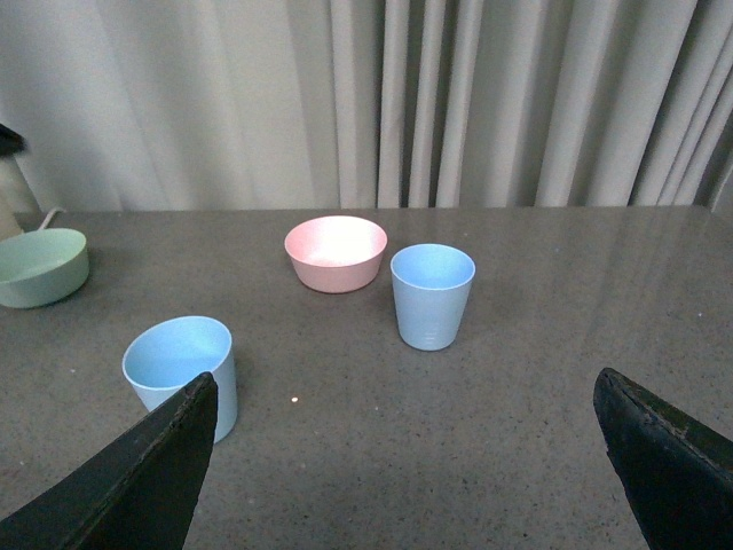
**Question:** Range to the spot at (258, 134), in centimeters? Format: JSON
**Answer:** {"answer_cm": 65.3}

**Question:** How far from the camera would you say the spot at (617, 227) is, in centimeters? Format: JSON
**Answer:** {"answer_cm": 65.1}

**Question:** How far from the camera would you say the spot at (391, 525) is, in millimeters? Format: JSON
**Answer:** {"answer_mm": 300}

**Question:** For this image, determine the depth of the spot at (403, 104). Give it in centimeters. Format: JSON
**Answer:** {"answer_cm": 61.8}

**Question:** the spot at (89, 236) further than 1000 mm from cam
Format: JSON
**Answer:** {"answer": false}

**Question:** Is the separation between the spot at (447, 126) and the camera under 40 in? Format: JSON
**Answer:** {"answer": true}

